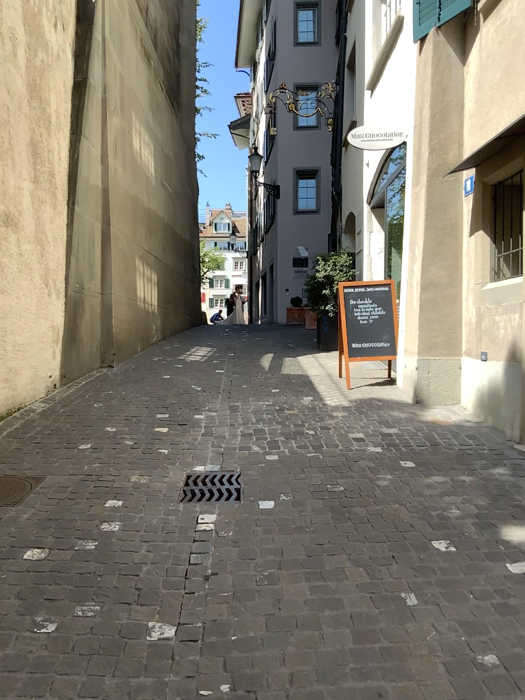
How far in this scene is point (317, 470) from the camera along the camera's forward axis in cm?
389

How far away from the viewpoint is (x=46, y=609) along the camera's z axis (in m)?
2.30

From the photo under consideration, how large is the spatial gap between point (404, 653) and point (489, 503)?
145 centimetres

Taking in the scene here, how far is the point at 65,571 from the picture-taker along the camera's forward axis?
8.48ft

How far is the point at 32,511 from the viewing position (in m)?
3.20

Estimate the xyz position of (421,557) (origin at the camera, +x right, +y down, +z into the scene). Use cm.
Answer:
(73, 97, 270)

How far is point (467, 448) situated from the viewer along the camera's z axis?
4.25 meters

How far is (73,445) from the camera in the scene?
14.3ft

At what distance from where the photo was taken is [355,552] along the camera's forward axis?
109 inches

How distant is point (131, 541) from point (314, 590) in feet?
3.18

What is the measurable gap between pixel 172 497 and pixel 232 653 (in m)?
1.44

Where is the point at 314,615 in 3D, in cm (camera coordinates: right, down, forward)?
(20, 105, 230)

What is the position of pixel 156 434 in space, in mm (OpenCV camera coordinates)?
(-863, 695, 4672)

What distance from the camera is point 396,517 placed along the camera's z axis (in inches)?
124

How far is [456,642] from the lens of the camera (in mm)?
2109

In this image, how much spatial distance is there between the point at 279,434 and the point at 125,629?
2.57 metres

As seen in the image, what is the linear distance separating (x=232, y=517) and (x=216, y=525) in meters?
0.13
